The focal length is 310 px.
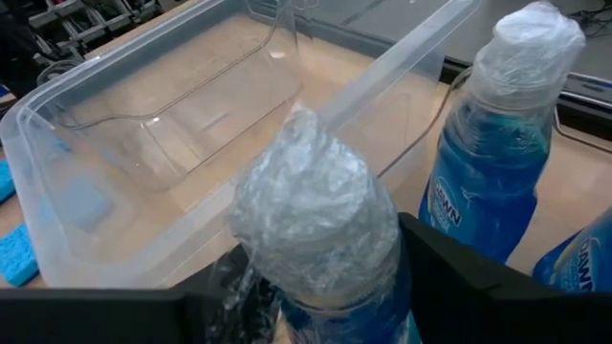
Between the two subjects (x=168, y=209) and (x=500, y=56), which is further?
(x=168, y=209)

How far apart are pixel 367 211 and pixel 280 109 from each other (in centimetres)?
30.7

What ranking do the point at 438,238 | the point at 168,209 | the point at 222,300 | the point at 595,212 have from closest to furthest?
1. the point at 222,300
2. the point at 438,238
3. the point at 595,212
4. the point at 168,209

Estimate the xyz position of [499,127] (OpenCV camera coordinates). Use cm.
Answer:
(7.2, -1.8, 11.5)

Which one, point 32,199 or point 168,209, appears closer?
point 32,199

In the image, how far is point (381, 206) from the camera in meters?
0.075

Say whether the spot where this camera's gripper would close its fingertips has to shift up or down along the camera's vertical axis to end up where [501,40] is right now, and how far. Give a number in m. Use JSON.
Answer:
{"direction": "up", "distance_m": 0.063}

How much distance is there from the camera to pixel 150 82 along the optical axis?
24.0 cm

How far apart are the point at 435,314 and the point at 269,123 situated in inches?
11.86

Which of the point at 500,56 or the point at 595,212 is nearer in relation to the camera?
the point at 500,56

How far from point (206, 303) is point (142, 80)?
0.238m

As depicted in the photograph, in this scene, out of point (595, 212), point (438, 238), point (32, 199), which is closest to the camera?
point (438, 238)

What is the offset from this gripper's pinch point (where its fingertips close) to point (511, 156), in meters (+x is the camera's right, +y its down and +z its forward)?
(0.068, -0.026, 0.011)

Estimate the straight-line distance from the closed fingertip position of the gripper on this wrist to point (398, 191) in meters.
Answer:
0.172

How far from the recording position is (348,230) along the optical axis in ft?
0.230

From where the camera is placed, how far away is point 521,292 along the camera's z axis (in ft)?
0.185

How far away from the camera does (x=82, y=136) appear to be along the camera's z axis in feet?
0.744

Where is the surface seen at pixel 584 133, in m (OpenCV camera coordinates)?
(0.238, -0.037, 0.265)

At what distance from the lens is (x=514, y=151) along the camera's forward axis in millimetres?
118

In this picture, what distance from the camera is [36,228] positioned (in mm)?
112

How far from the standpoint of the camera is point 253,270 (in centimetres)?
6.8

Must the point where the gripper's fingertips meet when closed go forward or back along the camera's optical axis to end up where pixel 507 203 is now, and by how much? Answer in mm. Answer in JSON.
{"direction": "forward", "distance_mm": 27}

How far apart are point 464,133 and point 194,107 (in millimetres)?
231

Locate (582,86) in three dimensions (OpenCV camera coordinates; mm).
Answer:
(253, -82, 284)

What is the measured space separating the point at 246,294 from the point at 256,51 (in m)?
0.276

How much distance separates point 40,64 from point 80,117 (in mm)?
374

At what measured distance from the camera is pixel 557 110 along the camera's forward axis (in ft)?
0.951
